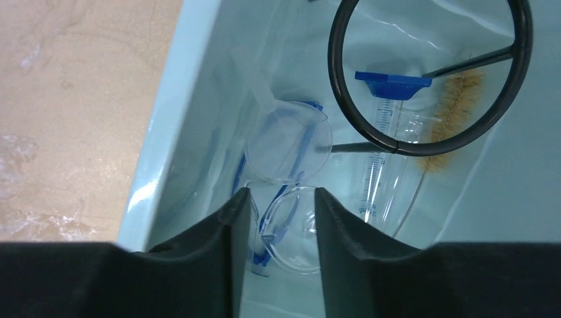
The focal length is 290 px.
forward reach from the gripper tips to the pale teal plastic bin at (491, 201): 2 centimeters.
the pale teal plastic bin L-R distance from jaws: 14 centimeters right.
